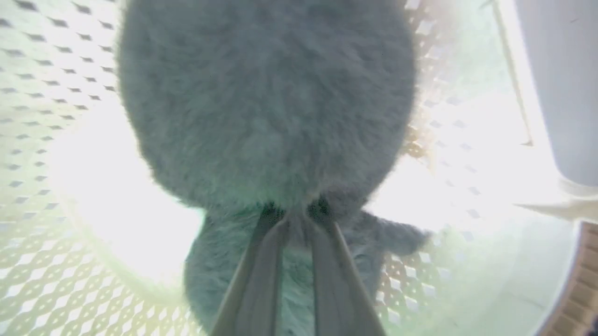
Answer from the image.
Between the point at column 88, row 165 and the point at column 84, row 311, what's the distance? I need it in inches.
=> About 4.5 inches.
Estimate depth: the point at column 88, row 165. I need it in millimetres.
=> About 193 millimetres.
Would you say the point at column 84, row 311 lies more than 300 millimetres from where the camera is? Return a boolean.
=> False
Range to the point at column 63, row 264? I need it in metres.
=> About 0.156 metres.
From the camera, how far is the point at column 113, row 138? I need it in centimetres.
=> About 19.7 centimetres.
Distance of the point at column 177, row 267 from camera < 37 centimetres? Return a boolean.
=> True
